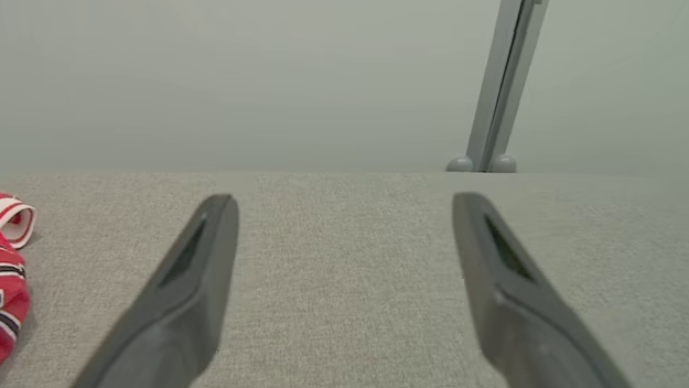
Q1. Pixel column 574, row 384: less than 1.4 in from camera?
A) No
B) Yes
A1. A

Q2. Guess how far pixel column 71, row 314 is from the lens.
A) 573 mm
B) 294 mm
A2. B

